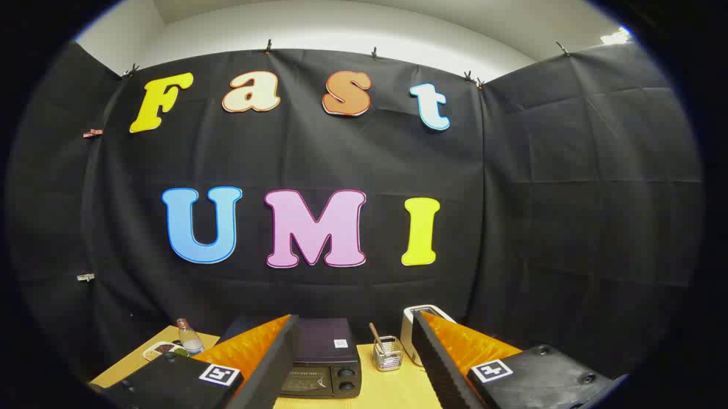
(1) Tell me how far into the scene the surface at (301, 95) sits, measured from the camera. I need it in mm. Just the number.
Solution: 893
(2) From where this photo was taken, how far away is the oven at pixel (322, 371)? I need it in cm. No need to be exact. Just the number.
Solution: 37
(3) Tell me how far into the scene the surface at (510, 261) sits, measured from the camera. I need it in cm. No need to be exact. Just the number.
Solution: 93
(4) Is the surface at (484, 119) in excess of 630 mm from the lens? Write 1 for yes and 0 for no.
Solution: 1
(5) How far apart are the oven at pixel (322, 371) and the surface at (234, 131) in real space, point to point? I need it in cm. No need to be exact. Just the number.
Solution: 94
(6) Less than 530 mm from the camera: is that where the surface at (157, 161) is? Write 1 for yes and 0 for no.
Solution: 0
